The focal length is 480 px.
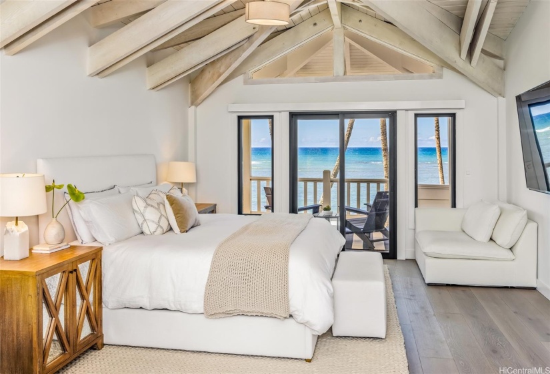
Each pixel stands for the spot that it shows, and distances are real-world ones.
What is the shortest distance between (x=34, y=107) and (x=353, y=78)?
3.88 metres

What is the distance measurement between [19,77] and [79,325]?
174 centimetres

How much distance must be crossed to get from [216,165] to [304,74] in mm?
1693

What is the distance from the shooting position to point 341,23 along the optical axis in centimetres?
592

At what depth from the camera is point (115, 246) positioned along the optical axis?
3342 mm

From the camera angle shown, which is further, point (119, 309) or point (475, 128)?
point (475, 128)

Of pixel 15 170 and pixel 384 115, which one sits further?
pixel 384 115

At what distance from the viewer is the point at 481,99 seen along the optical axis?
579 cm

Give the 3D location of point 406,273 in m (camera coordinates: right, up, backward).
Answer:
(1.44, -0.95, -5.23)

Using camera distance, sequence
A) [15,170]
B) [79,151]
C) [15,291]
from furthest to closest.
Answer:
[79,151], [15,170], [15,291]

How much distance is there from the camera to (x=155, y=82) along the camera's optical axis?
5.20 metres

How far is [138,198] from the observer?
150 inches

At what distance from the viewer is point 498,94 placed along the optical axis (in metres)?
5.63

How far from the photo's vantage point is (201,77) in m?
6.28

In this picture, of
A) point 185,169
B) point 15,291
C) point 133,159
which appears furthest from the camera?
point 185,169

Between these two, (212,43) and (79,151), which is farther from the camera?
(212,43)

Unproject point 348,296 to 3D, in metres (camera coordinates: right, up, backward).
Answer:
(0.50, -0.75, -3.26)

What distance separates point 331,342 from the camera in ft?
10.8

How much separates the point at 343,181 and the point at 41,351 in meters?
4.23

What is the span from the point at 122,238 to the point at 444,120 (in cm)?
423

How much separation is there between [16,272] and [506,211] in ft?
14.2

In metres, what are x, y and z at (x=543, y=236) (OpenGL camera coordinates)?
(2.49, -0.46, -4.40)

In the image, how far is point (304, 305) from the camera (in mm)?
2953
